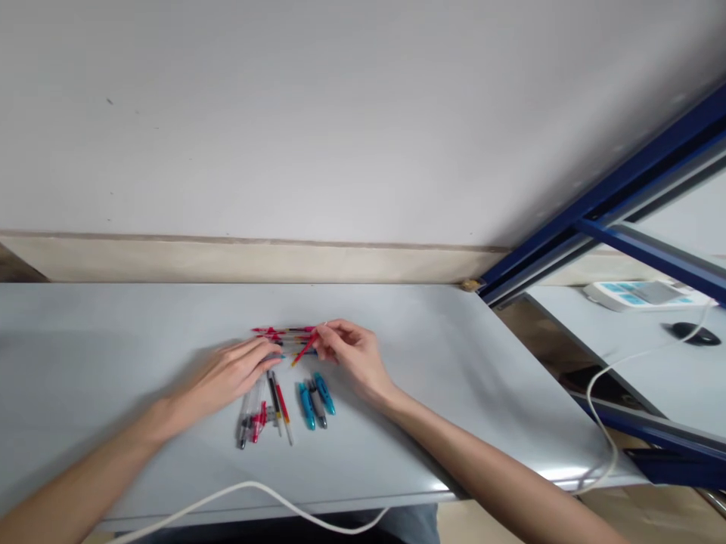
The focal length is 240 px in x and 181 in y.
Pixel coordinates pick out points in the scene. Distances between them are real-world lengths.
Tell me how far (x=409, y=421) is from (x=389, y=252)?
13.23 inches

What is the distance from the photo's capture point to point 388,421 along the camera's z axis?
1.030 ft

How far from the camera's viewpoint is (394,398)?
11.63 inches

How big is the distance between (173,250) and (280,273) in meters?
0.201

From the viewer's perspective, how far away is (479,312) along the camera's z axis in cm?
56.4

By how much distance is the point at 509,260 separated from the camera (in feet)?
1.810

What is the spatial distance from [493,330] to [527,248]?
21.1 cm

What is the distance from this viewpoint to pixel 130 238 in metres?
0.324

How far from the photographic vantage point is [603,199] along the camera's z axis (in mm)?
440

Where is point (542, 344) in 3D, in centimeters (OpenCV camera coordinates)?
(71.4, 40.4, 124.4)

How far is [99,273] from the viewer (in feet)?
1.177

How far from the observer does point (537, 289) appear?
2.129 ft

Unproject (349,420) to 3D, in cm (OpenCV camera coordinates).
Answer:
(-2.1, 24.9, 31.1)

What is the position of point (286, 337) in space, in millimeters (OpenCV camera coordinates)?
(-127, 142, 377)

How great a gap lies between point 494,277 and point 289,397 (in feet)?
1.613

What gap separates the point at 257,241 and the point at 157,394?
321 mm

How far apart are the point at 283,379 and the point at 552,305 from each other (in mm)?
618

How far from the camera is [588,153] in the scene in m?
0.410

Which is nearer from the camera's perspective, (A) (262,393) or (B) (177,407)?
(B) (177,407)
